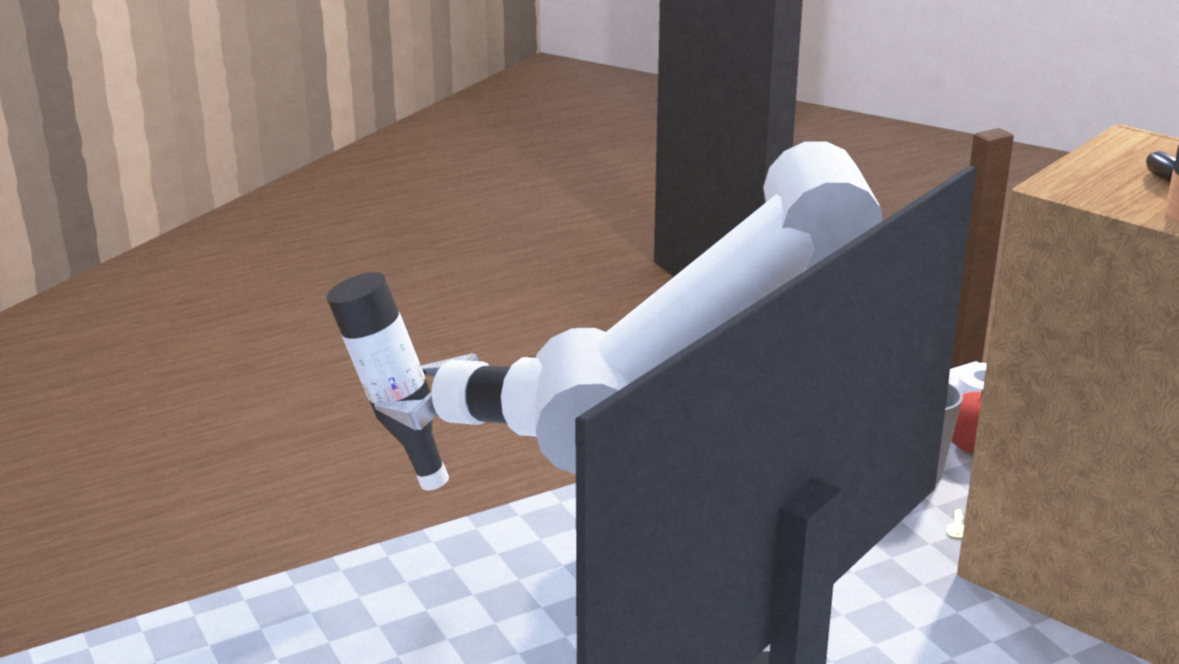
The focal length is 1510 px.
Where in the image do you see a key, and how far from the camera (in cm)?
(956, 527), 164.5 cm

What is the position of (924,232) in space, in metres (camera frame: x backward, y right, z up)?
(-1.259, 0.279, 0.083)

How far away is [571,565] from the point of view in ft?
5.210

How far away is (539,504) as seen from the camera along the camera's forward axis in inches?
66.47

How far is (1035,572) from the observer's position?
150.4cm

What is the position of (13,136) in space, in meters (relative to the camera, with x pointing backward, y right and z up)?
(-3.649, -1.394, 0.473)

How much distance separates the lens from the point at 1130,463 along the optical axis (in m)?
1.389

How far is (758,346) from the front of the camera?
1.085 m

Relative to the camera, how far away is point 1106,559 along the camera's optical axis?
4.736 feet

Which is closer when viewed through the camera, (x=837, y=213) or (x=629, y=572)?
(x=629, y=572)

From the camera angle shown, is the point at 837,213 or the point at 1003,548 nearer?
the point at 837,213

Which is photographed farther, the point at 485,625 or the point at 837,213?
the point at 485,625

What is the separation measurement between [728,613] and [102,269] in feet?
10.287

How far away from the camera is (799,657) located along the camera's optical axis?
124.9 cm

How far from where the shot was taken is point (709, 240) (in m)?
3.714

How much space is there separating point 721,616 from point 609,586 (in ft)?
0.597

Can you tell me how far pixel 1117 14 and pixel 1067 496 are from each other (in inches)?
133.80

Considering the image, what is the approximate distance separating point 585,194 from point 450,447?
4.623 ft
